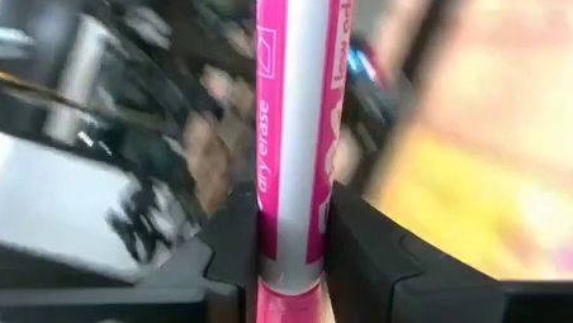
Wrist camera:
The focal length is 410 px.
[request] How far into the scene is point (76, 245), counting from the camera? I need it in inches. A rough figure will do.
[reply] 112 inches
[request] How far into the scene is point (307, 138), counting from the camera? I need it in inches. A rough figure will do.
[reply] 3 inches
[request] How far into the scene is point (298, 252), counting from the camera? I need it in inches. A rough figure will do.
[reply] 4 inches
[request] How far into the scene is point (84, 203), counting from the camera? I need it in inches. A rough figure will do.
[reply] 112 inches
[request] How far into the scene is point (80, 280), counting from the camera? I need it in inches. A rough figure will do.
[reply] 21 inches
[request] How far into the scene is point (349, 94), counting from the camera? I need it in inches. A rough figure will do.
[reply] 25 inches
